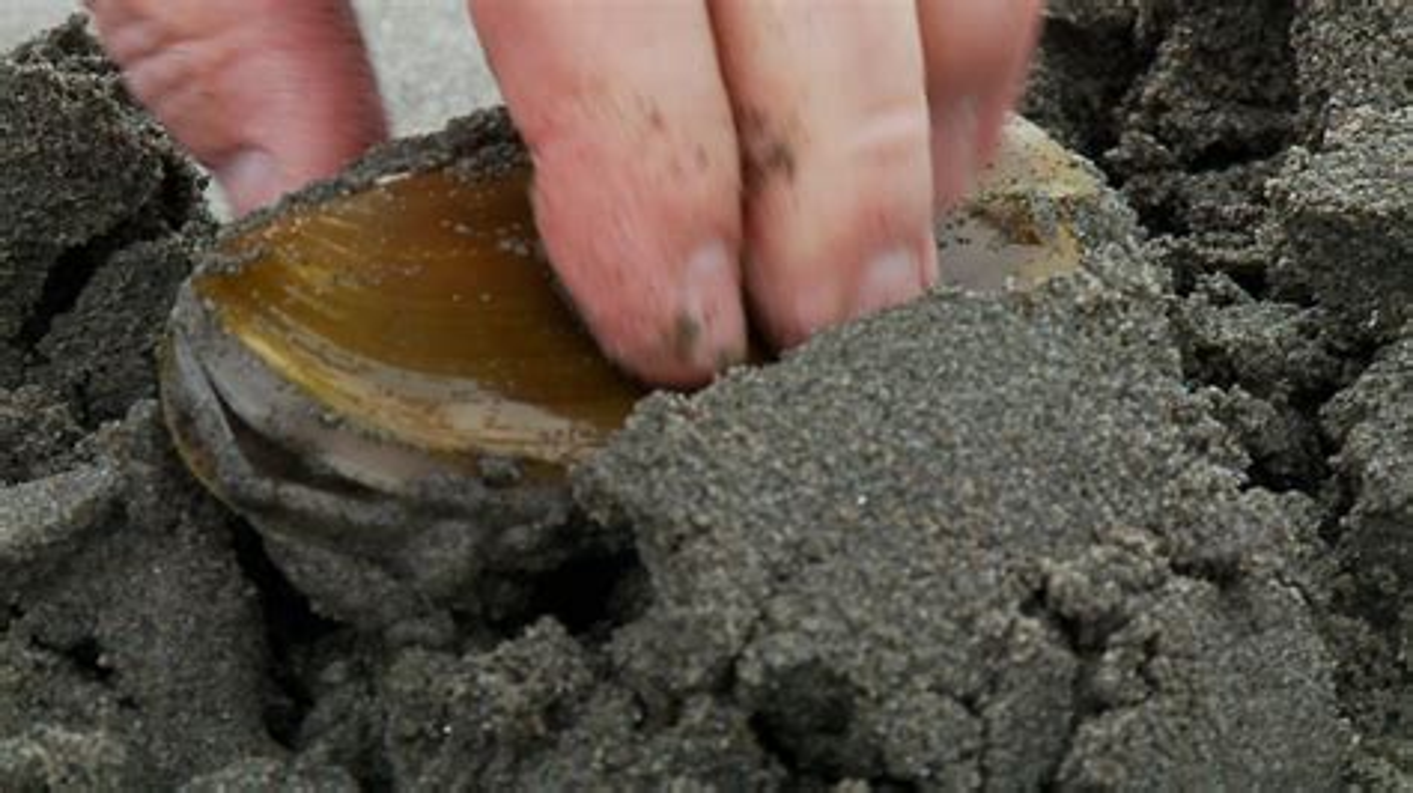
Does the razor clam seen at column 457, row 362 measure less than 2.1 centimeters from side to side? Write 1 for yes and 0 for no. 0
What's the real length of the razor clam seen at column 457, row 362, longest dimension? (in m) about 0.115 meters
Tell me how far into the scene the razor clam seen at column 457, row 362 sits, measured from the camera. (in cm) about 38.9 centimeters
